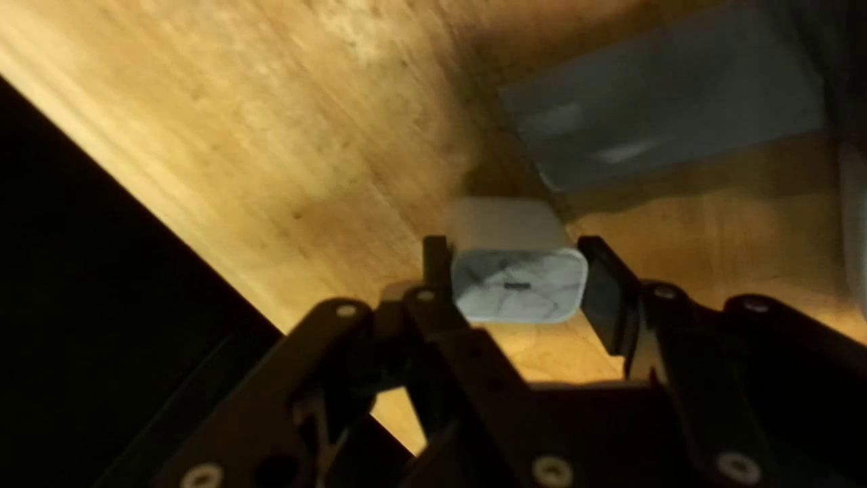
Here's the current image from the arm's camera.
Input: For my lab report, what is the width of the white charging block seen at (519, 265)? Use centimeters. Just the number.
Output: 3.9
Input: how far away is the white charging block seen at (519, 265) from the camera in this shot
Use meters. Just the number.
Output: 0.143
